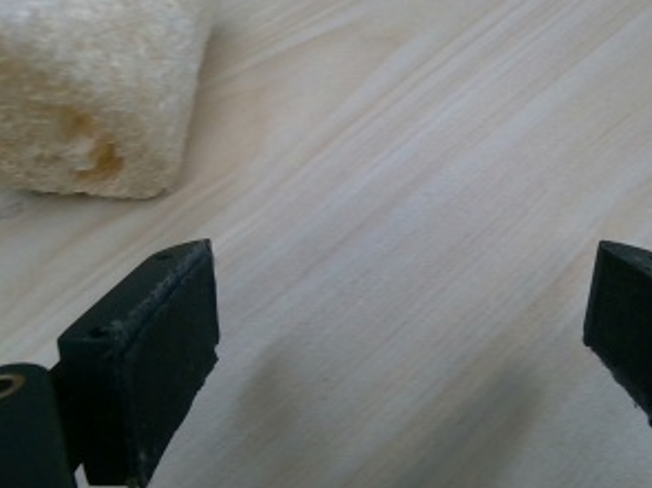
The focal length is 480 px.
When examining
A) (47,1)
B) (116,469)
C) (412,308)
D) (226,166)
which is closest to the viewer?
(116,469)

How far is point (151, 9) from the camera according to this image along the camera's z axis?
0.116 m

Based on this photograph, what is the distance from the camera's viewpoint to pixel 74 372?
66 mm

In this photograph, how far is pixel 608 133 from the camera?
0.472 feet

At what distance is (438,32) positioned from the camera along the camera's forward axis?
170mm

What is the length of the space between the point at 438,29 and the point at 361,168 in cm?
6.8

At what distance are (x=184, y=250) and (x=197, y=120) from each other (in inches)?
3.26

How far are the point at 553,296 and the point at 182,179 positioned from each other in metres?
0.112

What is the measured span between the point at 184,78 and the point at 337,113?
0.164 feet

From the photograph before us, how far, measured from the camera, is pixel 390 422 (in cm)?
11.2

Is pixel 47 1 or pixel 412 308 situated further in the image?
pixel 412 308

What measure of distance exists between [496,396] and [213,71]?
5.44 inches

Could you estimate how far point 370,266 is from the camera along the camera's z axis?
13.1cm

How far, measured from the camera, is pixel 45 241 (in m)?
0.143

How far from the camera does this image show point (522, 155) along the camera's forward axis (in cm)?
14.3

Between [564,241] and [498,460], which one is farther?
[564,241]

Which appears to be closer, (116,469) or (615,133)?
(116,469)

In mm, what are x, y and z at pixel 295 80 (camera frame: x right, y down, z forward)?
(-10, -56, 165)

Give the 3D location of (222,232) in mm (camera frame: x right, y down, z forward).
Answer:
(-29, -3, 139)

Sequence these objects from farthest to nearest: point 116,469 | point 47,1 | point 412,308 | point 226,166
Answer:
point 226,166
point 412,308
point 47,1
point 116,469

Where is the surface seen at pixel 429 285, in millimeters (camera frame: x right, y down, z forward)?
(28, 11, 127)

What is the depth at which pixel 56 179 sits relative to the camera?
13.2 centimetres

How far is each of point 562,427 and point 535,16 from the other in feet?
0.469
